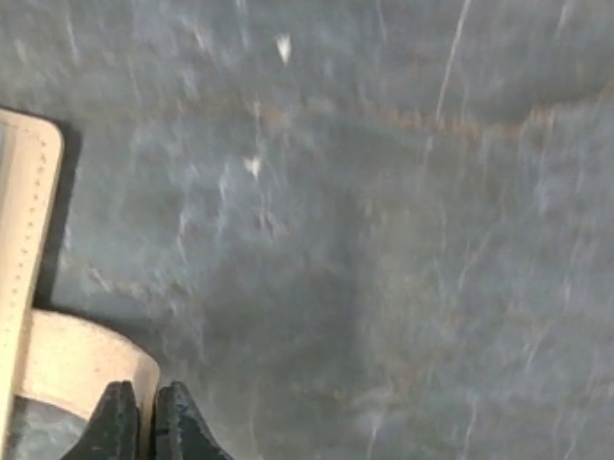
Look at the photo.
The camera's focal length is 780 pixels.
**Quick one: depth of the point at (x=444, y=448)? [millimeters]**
175mm

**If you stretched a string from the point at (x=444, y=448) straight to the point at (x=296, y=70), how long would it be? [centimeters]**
8.7cm

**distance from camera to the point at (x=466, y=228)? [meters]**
0.168m

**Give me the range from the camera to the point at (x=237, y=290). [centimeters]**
16.8cm

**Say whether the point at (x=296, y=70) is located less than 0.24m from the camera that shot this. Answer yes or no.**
Yes

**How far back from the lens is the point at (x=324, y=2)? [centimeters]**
16.0cm

